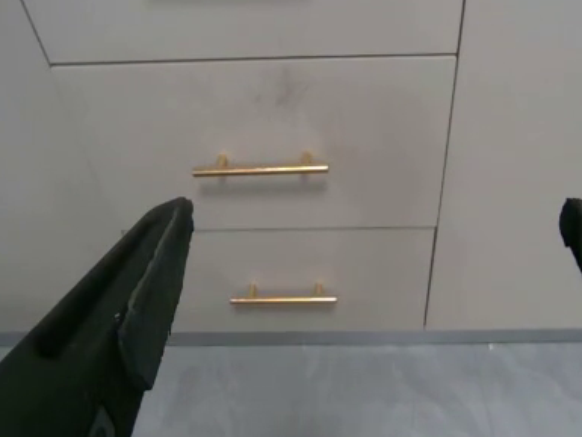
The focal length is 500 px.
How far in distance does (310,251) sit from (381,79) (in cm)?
27.2

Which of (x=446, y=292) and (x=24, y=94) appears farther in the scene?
(x=446, y=292)

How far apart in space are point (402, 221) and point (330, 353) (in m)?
0.296

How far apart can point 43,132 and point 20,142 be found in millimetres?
36

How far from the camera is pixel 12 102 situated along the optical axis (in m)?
0.567

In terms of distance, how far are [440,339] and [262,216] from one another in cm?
39.5

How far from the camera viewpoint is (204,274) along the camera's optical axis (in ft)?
2.421

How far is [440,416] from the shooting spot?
2.361 ft

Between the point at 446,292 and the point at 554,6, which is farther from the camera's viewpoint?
the point at 446,292

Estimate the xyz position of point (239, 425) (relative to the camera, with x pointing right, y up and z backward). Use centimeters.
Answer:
(-7.5, -31.0, -74.6)

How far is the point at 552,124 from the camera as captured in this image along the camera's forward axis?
51.9 centimetres

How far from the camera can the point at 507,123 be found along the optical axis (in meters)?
0.525

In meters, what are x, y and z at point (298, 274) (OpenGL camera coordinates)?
(0.012, -0.082, -0.722)

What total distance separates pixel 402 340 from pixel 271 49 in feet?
1.776

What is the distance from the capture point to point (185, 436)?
74.5 cm

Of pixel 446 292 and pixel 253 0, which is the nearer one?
pixel 253 0

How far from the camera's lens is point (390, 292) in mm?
745

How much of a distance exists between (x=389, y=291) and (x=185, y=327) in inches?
13.84

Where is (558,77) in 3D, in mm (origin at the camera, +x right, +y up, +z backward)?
(275, 145, -483)

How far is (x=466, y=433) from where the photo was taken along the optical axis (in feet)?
2.285

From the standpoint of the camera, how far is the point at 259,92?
527mm
